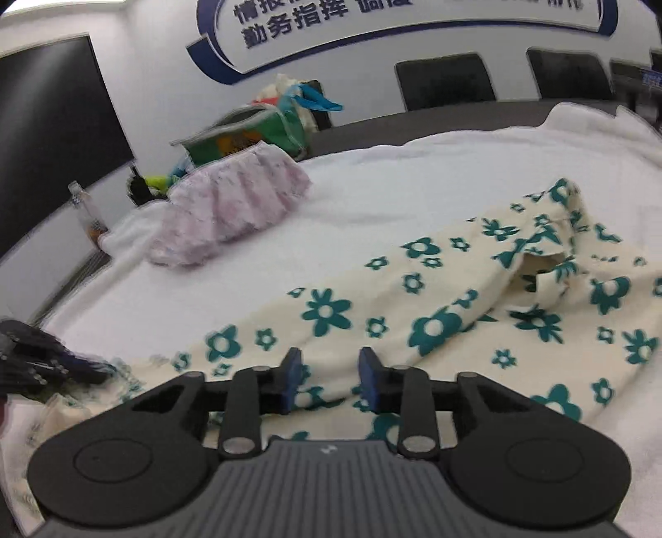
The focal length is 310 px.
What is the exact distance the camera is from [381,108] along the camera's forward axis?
2.164 metres

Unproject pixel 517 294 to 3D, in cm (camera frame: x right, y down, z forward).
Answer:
(11.5, 0.7, 16.8)

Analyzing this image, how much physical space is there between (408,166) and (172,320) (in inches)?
14.54

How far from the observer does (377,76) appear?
2006 millimetres

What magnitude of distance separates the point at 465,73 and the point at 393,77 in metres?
1.026

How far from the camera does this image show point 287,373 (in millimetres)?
102

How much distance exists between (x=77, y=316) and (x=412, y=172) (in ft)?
1.840

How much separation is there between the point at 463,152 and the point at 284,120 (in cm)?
40.2

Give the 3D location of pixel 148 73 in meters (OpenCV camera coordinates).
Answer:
(-1.762, -2.004, 2.051)

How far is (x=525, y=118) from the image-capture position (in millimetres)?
549

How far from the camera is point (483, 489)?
4.1 cm

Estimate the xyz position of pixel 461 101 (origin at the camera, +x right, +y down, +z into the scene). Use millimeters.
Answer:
(630, -883, 1218)

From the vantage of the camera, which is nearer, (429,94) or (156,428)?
(156,428)

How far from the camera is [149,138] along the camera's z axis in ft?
7.339

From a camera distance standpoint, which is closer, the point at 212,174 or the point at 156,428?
the point at 156,428

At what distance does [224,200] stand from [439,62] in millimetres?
1464

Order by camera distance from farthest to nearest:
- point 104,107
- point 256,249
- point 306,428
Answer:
point 104,107 > point 256,249 > point 306,428

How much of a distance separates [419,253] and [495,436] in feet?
0.522

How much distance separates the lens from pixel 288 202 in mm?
383

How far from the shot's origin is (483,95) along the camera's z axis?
1.167m

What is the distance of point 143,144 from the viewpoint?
7.188ft

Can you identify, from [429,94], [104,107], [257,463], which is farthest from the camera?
[104,107]

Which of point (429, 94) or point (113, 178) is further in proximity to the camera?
point (113, 178)
